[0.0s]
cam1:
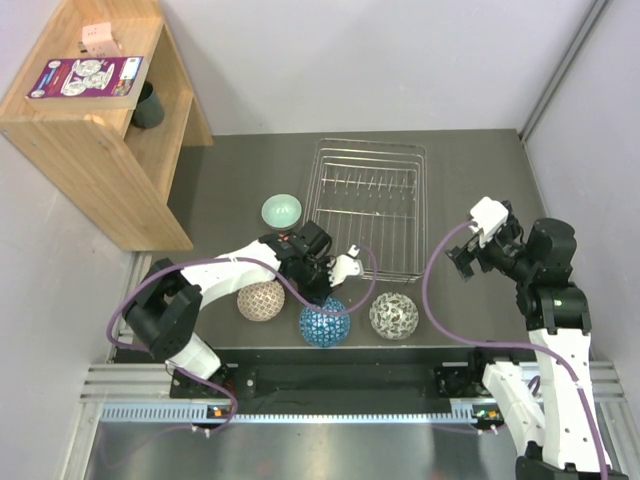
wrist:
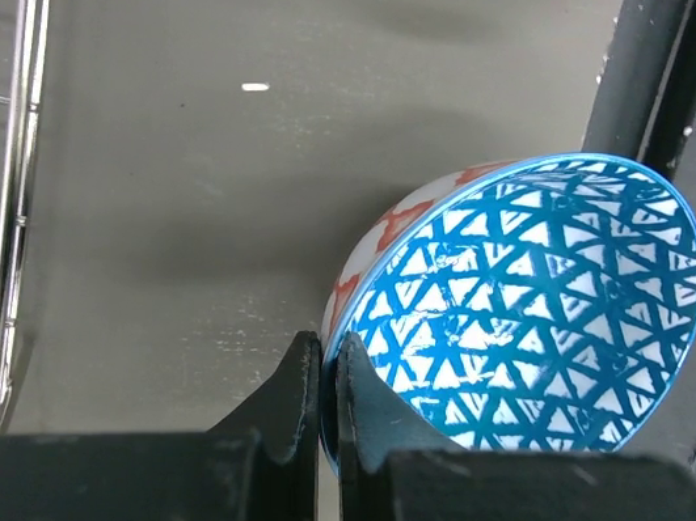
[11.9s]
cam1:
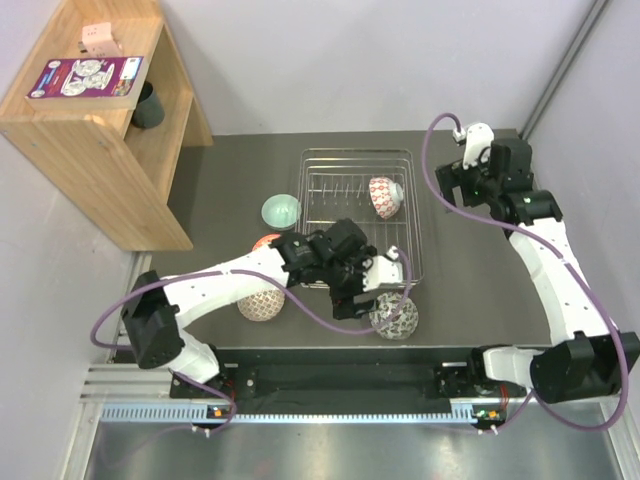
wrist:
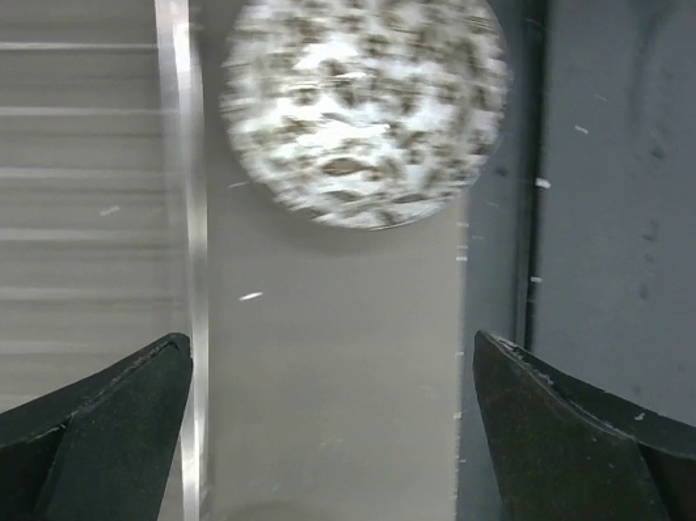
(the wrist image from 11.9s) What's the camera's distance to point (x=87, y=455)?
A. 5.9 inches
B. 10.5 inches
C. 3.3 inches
C. 3.3 inches
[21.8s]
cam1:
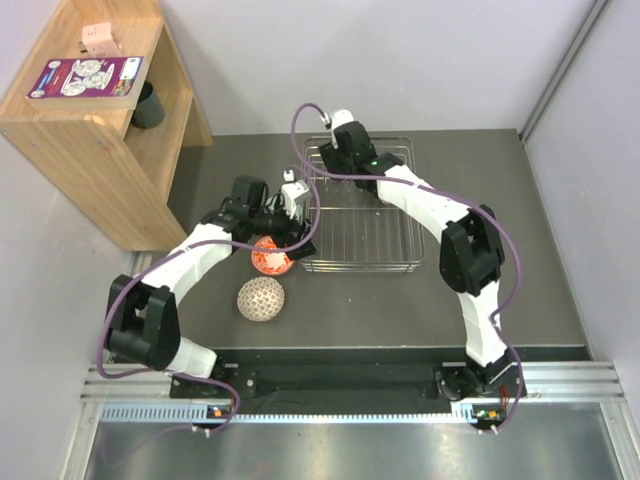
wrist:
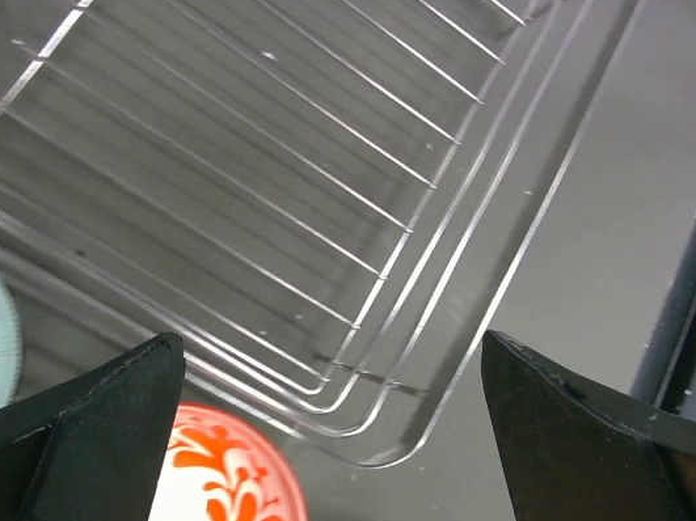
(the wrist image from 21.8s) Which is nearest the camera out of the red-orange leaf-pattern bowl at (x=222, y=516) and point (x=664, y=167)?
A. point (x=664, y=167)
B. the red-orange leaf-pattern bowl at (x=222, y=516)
B. the red-orange leaf-pattern bowl at (x=222, y=516)
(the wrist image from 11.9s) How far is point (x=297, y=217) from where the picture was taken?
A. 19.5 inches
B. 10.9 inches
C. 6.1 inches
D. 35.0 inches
B. 10.9 inches
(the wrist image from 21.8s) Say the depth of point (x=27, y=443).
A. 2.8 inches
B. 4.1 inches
A. 2.8 inches
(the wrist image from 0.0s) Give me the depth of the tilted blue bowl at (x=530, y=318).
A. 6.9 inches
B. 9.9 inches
A. 6.9 inches
